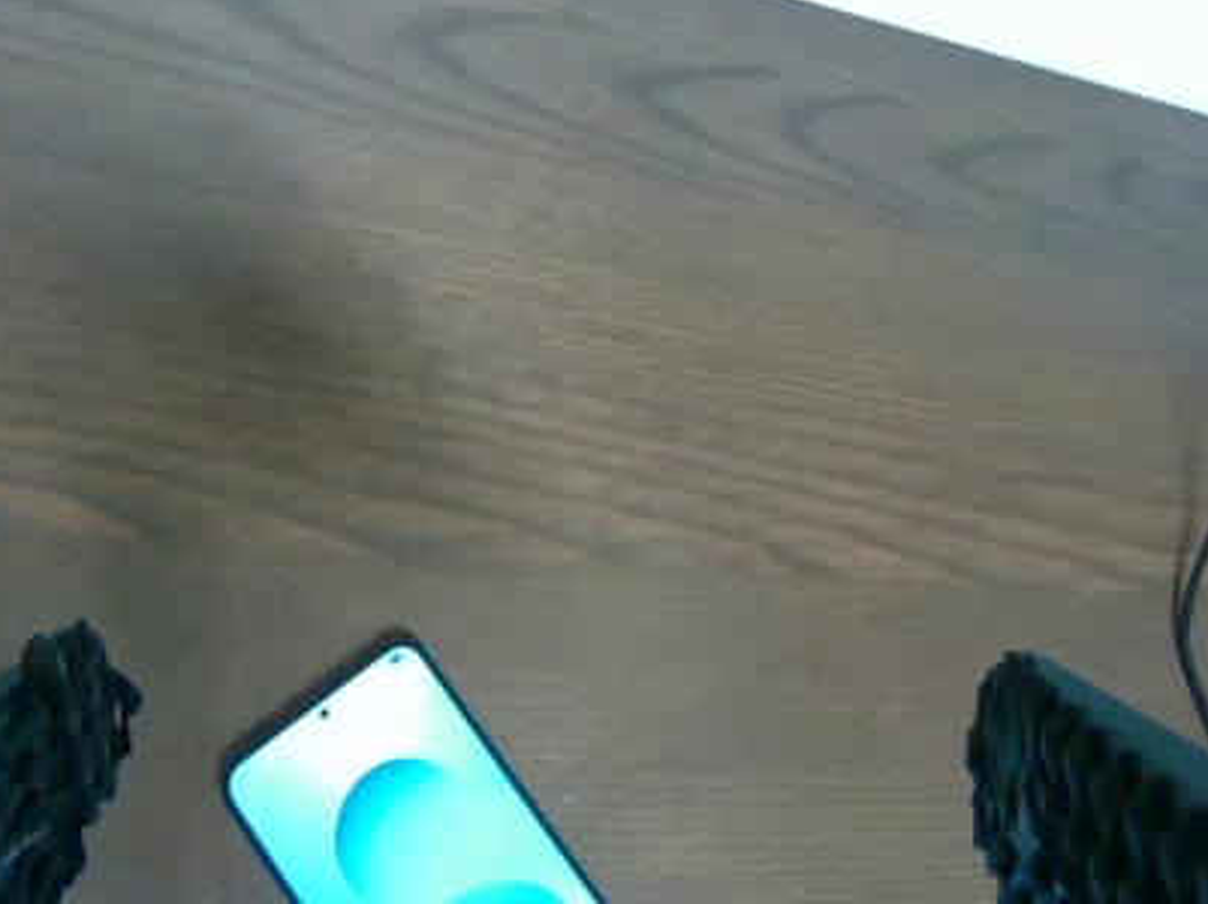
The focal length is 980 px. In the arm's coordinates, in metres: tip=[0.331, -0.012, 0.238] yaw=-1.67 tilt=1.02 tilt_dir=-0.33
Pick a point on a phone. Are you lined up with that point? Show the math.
Phone: at (390, 815)
Where the gripper would land if lowered vertically: (263, 846)
Gap right in the image ~ 0.037 m
Gap up in the image ~ 0.011 m
Image right, in the arm's axes = (cos(yaw), sin(yaw)) = (cos(-1.67), sin(-1.67)) = (-0.099, -0.995)
Image up, in the arm's axes = (-sin(yaw), cos(yaw)) = (0.995, -0.099)
Move = gap right * image right + gap up * image up = 0.037 * (-0.099, -0.995) + 0.011 * (0.995, -0.099) = (0.007, -0.038) m
New position = tip + move = (0.331, -0.012) + (0.007, -0.038) = (0.338, -0.050) m
Length of the move = sqrt(0.007**2 + (-0.038)**2) = 0.039 m
Lined up (within 0.02 m)? 0.039 >= 0.02, so no
